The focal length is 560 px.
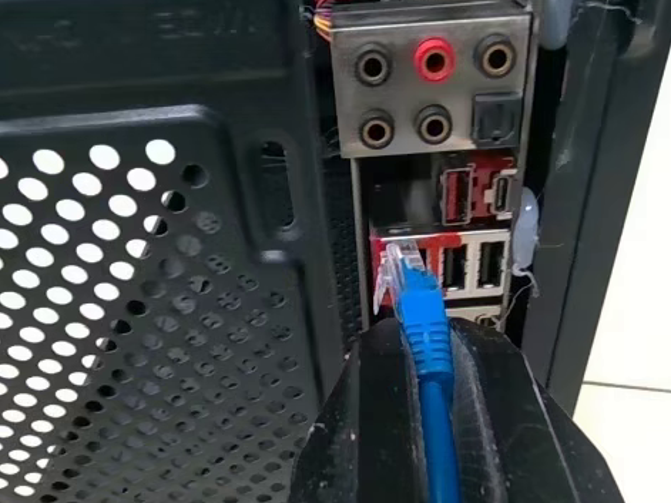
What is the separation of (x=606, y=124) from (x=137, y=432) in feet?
0.49

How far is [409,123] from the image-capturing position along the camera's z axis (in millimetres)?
122

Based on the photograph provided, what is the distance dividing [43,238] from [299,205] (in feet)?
0.19

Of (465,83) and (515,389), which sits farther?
(465,83)

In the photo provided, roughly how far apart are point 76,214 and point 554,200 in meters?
0.11

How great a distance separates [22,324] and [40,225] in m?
0.03

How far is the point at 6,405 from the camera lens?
0.15 m

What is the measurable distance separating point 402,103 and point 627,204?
0.206 feet

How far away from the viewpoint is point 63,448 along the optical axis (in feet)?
0.54

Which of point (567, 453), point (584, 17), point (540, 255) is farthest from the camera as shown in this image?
point (540, 255)

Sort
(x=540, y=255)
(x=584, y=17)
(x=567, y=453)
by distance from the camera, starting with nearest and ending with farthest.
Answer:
(x=567, y=453), (x=584, y=17), (x=540, y=255)

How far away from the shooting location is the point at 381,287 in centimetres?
13.6

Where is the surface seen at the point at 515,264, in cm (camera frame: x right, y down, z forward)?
(4.6, 0.3, 14.2)

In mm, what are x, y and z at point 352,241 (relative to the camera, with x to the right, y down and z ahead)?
(4, -2, 139)

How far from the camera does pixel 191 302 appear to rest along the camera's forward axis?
140mm

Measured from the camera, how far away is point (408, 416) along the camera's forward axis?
6.7 centimetres

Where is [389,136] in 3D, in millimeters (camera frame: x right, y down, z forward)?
(12, -24, 121)

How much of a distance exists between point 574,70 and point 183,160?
84 mm

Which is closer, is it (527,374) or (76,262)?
(527,374)

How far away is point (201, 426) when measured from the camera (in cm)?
16.4

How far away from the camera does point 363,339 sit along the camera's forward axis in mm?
82

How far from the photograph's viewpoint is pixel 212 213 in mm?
126

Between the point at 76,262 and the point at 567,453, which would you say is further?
the point at 76,262
